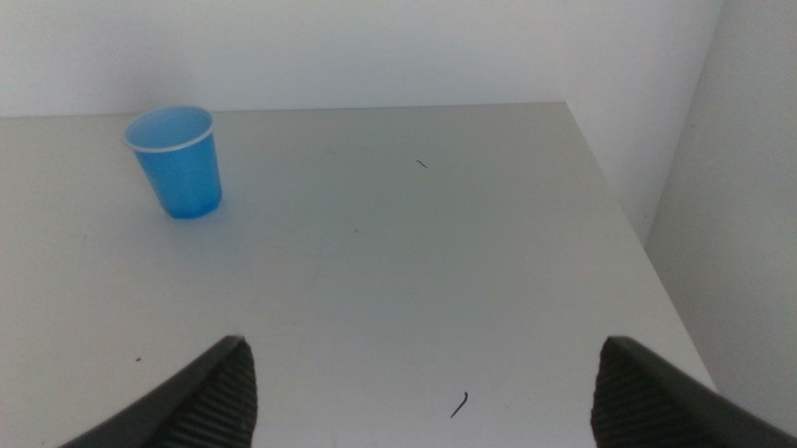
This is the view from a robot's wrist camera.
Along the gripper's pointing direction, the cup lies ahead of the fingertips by 33.4 cm.
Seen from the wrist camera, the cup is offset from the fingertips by 18.3 cm left.
